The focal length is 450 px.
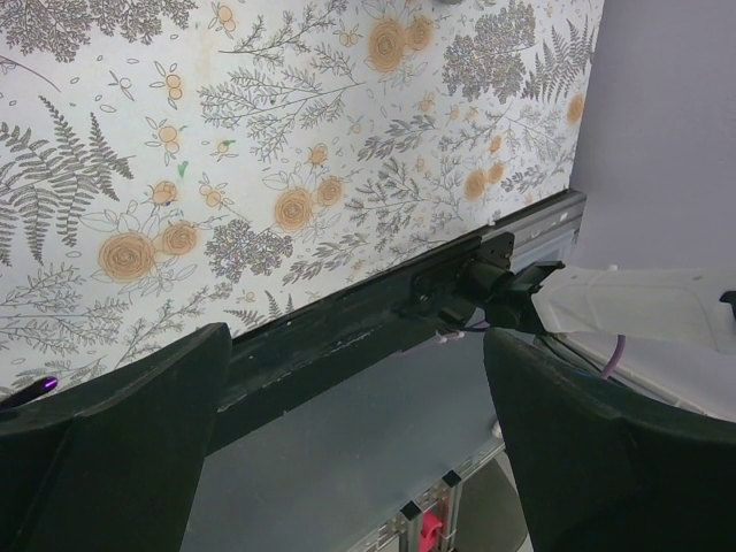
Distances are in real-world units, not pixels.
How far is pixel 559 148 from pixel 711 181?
19.8 centimetres

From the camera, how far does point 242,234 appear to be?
398 millimetres

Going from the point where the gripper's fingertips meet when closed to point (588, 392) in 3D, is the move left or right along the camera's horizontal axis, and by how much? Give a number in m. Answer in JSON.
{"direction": "right", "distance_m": 0.046}

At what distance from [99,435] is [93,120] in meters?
0.29

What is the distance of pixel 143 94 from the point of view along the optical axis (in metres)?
0.31

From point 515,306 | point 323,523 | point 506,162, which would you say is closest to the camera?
point 515,306

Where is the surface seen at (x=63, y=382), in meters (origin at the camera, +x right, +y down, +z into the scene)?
(-0.234, 0.081, 0.353)

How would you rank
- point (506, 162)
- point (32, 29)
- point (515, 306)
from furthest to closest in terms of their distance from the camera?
point (506, 162)
point (515, 306)
point (32, 29)

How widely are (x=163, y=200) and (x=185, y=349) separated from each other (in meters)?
0.27

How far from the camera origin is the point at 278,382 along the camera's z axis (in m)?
0.50

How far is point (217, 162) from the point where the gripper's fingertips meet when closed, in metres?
0.26

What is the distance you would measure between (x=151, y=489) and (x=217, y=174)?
307 mm

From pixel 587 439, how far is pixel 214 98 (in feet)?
1.12

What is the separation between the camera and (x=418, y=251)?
0.55 meters

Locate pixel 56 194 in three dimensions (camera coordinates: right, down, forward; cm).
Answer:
(-20.4, -5.8, 30.1)

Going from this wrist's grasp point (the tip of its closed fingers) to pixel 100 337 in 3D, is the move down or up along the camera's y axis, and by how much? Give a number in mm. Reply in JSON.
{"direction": "down", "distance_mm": 28}

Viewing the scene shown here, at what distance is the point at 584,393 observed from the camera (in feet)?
0.29

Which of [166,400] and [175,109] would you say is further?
[175,109]

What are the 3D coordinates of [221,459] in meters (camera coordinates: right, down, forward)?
(-0.151, 0.197, 0.492)

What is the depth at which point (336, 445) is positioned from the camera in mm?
612

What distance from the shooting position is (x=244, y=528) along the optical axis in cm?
56.4

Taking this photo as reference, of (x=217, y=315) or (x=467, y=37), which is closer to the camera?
(x=217, y=315)

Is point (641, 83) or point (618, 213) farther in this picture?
point (618, 213)

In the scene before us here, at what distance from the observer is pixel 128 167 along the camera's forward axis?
321 mm

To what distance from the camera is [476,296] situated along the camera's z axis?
58.8 cm

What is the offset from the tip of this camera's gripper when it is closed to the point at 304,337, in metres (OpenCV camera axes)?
(-0.058, 0.044, 0.344)

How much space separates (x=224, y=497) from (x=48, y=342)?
28.6 cm
